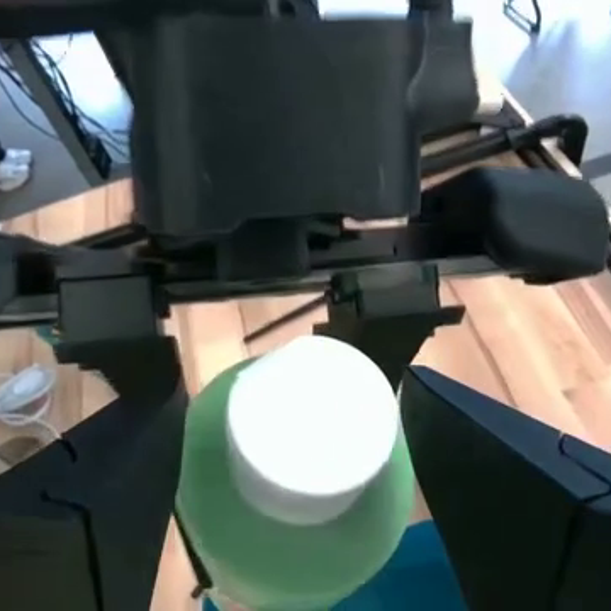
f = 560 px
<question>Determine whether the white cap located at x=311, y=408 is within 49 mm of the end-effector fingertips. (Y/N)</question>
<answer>Y</answer>
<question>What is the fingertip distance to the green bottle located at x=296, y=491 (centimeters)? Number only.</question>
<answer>3</answer>
